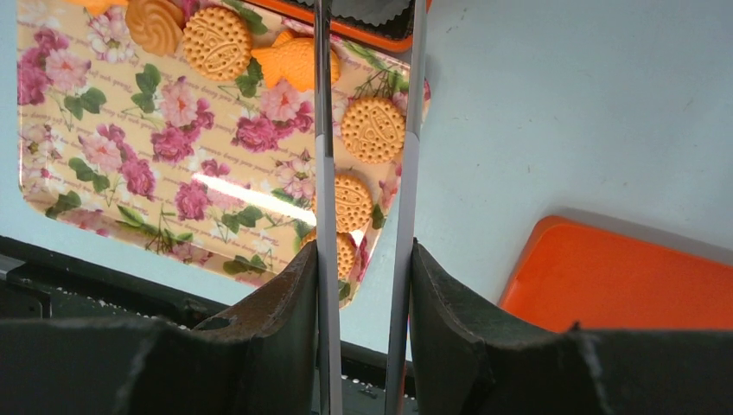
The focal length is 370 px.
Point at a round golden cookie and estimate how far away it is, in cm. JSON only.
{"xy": [217, 39], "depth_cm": 25.7}
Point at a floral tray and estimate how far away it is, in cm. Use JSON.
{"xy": [168, 163], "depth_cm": 30.2}
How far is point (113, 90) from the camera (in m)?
0.284
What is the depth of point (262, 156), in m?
0.294
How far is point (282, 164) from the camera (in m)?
0.295
